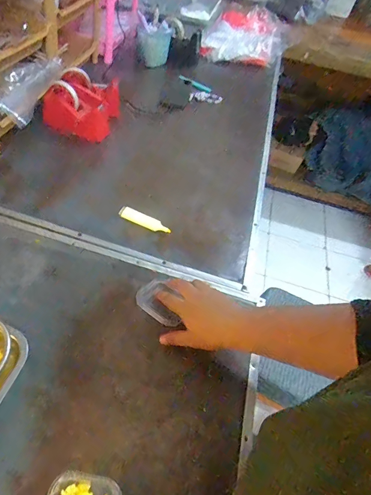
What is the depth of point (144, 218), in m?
0.649
